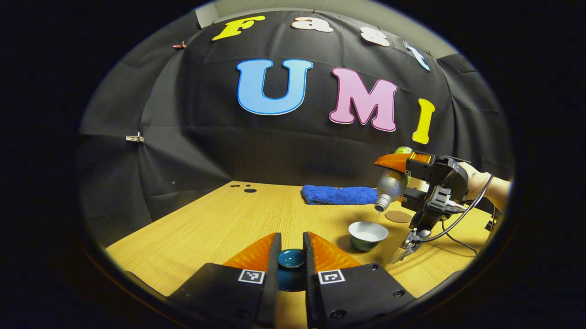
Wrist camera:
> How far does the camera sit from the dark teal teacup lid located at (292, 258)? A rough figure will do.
8 cm
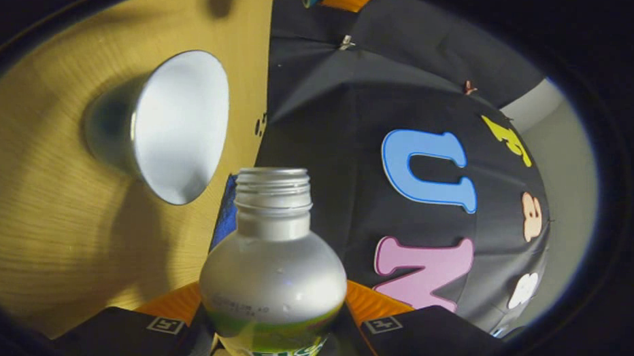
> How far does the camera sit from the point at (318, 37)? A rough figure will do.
55 cm
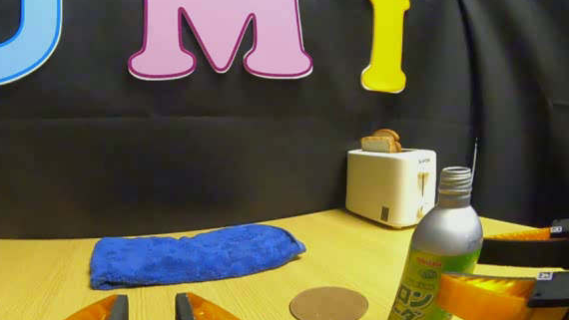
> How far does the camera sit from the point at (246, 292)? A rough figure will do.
39 cm
